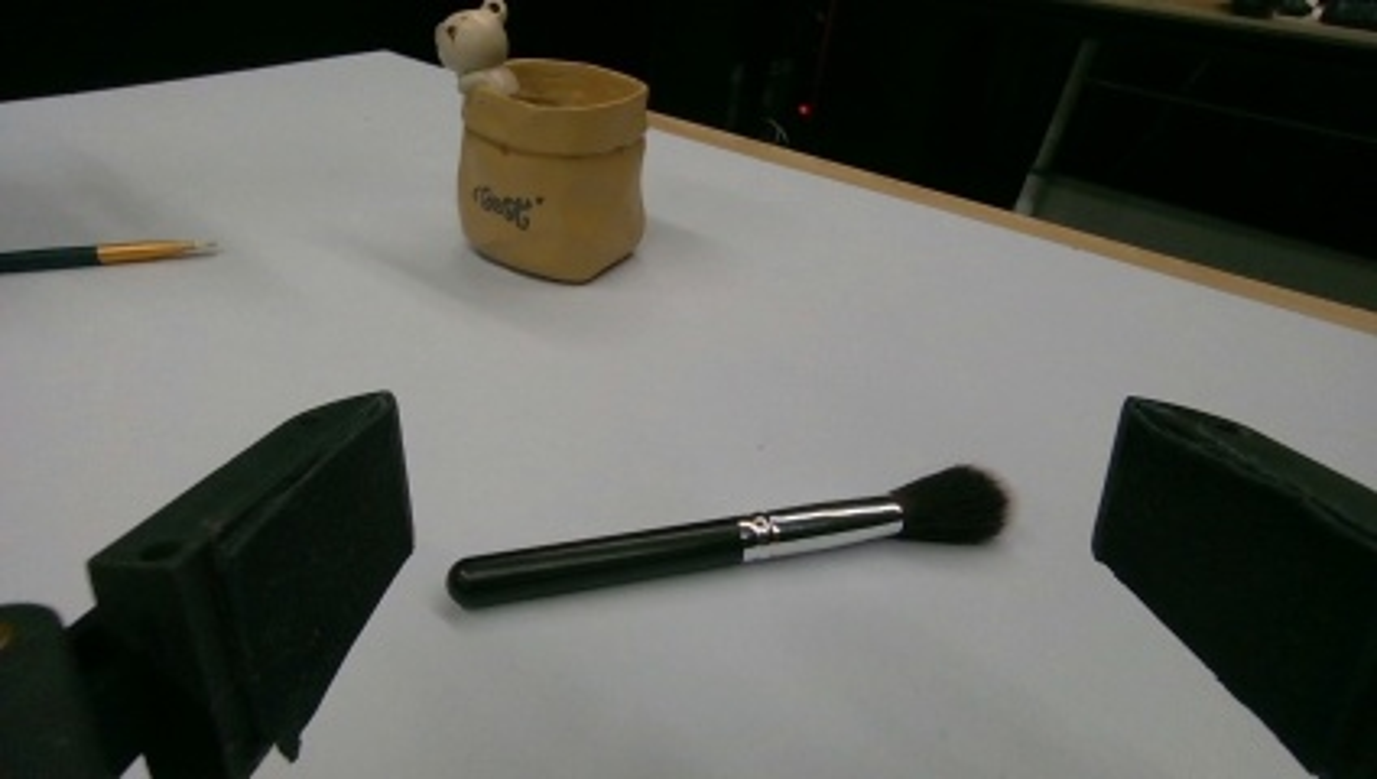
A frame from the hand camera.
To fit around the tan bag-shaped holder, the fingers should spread eight centimetres.
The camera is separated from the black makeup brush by nineteen centimetres.
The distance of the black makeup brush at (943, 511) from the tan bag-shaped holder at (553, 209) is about nineteen centimetres.
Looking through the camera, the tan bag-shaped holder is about twenty-nine centimetres away.
